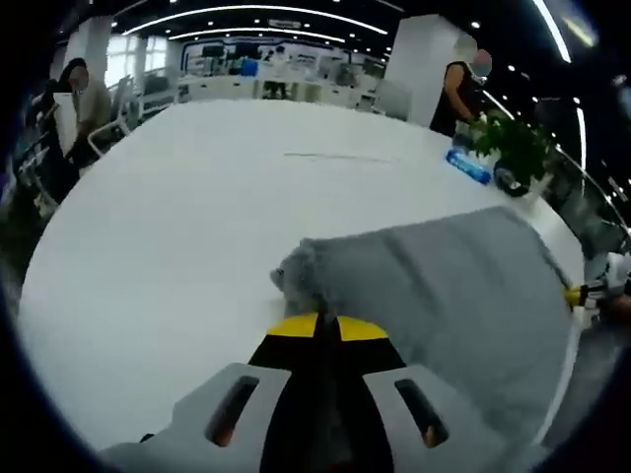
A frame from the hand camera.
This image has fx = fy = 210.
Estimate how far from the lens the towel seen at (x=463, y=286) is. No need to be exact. Maybe 18 cm.
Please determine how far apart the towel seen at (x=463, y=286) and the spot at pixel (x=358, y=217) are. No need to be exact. Around 14 cm, point to point.
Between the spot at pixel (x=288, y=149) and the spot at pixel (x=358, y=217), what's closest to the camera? I'd say the spot at pixel (x=358, y=217).
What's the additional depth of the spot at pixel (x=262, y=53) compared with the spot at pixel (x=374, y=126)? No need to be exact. Roughly 307 cm.
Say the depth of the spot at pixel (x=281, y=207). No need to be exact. The depth is 22 cm.
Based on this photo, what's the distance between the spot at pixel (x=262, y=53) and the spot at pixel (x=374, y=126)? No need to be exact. Roughly 537 cm.
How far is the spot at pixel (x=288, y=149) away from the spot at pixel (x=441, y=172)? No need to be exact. About 36 cm apart.
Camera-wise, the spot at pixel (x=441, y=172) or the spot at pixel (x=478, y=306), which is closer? Should be the spot at pixel (x=478, y=306).
